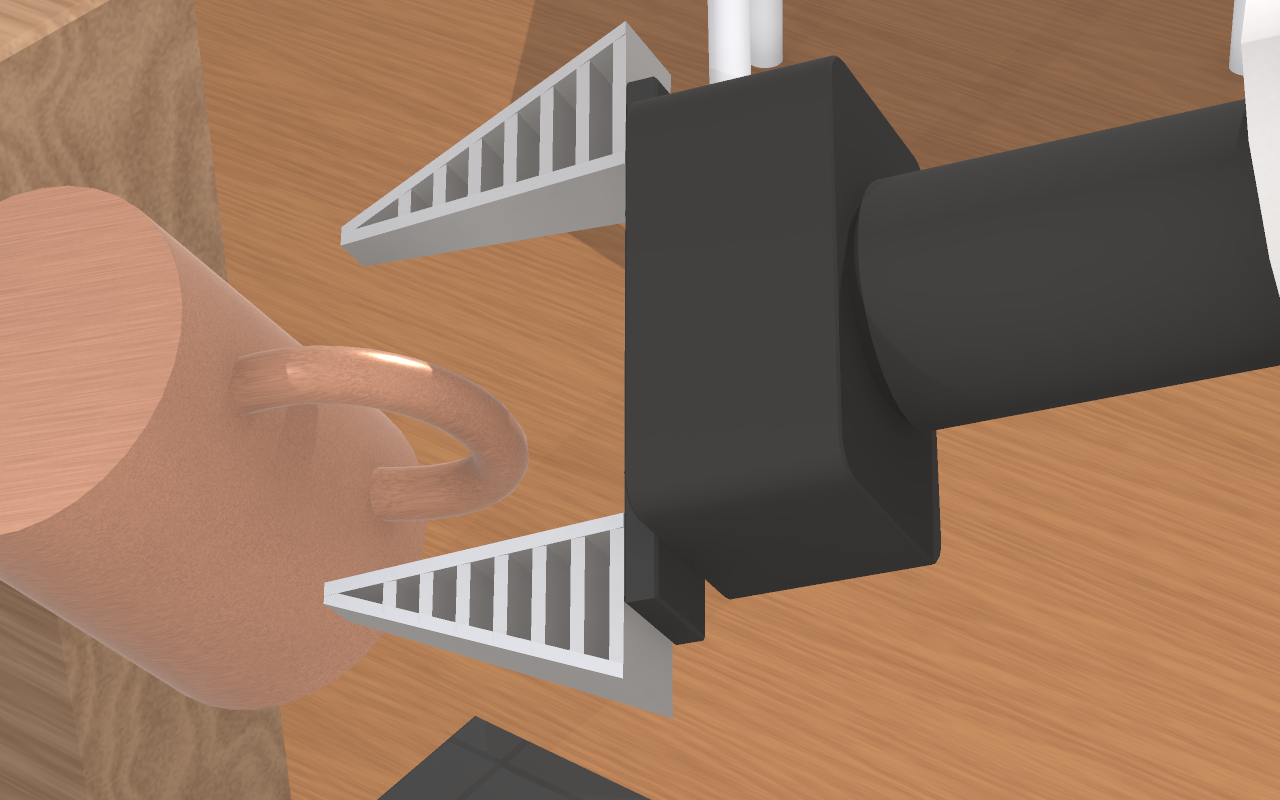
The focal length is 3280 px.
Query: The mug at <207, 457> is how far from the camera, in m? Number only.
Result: 0.55
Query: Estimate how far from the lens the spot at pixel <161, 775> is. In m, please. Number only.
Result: 1.65
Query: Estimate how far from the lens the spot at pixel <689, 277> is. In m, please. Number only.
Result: 0.53
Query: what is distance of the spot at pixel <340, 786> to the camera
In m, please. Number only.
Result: 1.92
